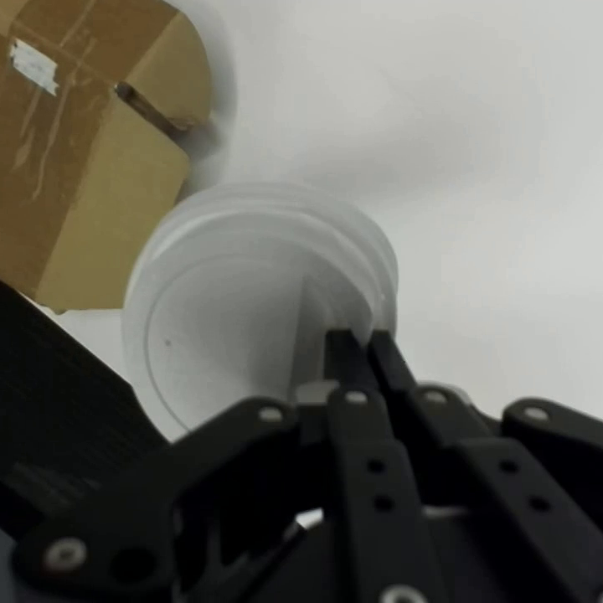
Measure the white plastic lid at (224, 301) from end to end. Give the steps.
True span ≈ 8.2 cm
Opposite edges: (123, 338), (389, 243)
Span in pixels = √((389 - 123)² + (338 - 243)²) = 282 px
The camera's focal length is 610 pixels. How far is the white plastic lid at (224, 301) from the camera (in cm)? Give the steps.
Distance from the camera = focal length × true span / span in pixels = 610 × 8.2 / 282 = 17.7 cm
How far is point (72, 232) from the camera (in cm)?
27.6
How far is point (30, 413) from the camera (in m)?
1.408
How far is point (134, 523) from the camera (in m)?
0.091
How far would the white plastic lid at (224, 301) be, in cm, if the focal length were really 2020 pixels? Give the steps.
Distance from the camera = focal length × true span / span in pixels = 2020 × 8.2 / 282 = 58.7 cm
